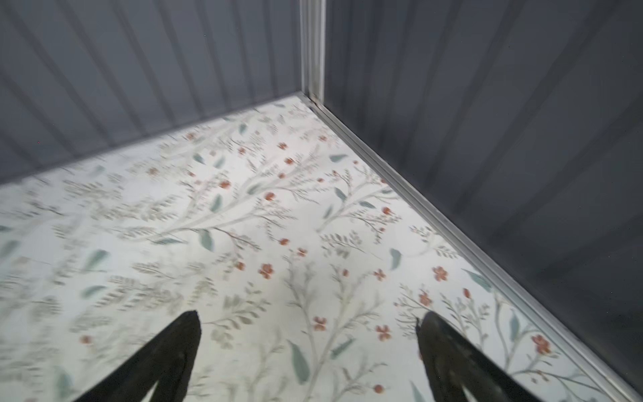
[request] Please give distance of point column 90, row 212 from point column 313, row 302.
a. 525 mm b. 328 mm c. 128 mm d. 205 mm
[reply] b
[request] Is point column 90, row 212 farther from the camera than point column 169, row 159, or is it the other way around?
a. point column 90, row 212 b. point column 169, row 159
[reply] b
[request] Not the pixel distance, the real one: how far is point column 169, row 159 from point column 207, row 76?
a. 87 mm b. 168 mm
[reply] b
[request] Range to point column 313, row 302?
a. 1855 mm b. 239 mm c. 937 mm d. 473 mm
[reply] b
